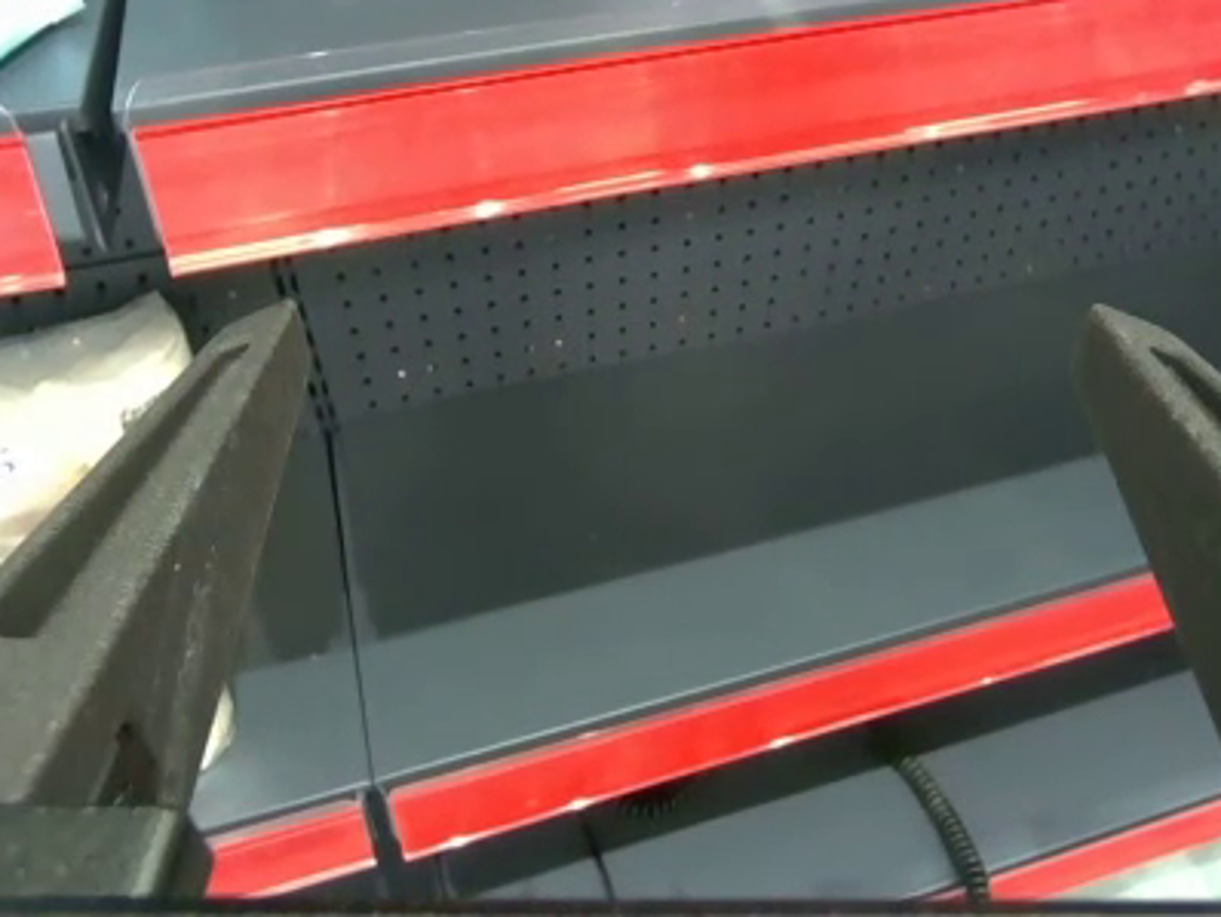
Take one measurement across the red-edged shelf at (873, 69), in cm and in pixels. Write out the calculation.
True span ≈ 3.9 cm
Edges: (866, 19), (885, 149)
Span in pixels = √((885 - 866)² + (149 - 19)²) = 131 px
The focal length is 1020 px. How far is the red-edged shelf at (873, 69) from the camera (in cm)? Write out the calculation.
Distance = focal length × true span / span in pixels = 1020 × 3.9 / 131 = 30.4 cm
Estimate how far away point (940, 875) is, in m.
0.857
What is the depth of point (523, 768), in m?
0.572
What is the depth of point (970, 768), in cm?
93.4
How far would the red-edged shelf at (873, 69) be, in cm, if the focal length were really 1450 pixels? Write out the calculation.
Distance = focal length × true span / span in pixels = 1450 × 3.9 / 131 = 43.2 cm
